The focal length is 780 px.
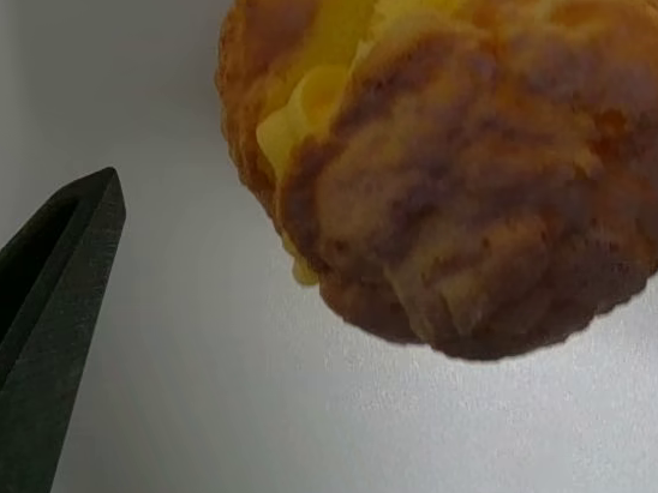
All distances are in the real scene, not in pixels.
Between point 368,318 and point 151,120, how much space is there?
0.068 m

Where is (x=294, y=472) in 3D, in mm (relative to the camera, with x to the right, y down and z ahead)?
(-8, 55, 191)

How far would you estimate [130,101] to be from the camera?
156 mm

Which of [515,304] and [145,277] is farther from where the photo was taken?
[145,277]

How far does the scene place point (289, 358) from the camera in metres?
0.178

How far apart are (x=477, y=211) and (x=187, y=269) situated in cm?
8.9

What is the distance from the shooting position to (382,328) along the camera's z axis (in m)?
0.118

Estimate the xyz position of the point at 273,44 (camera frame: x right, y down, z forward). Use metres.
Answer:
(-0.008, -0.029, 0.112)

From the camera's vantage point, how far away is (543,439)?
0.182 metres

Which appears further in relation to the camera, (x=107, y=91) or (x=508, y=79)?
(x=107, y=91)

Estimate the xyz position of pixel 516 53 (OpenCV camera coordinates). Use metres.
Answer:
(0.022, -0.023, 0.092)

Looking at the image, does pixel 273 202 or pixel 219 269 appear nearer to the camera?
pixel 273 202

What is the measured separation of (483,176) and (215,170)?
3.10 inches

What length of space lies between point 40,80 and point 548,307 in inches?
4.31

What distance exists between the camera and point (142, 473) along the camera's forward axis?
0.194 metres

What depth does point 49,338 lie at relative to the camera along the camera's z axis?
94 mm

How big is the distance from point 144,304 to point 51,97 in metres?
0.049

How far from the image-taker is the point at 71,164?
0.162 m

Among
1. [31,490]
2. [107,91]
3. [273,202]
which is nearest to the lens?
[31,490]

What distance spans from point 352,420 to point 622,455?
0.064 meters

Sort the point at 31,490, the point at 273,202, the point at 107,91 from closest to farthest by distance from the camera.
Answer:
the point at 31,490 → the point at 273,202 → the point at 107,91

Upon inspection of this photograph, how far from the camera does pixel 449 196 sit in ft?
0.315

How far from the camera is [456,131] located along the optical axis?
3.68 inches
